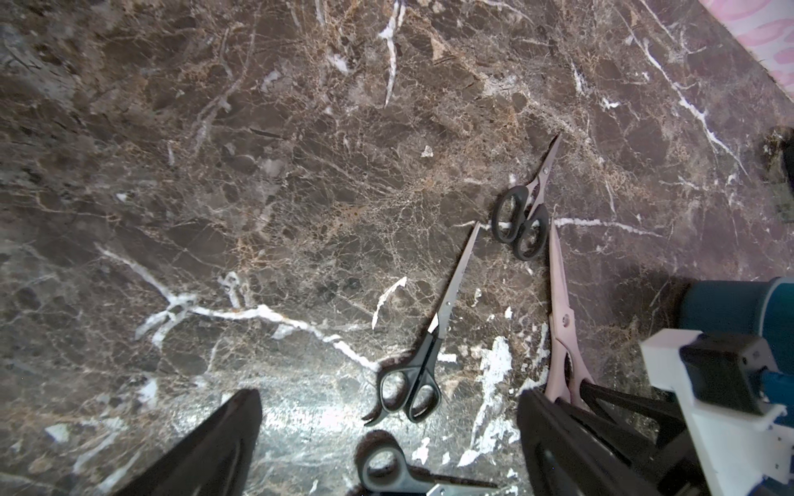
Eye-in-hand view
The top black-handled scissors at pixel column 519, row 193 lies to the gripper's right.
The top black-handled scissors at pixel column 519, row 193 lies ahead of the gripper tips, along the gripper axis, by 17.2 cm.
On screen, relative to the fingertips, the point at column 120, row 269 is higher.
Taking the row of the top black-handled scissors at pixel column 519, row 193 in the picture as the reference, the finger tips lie below it.
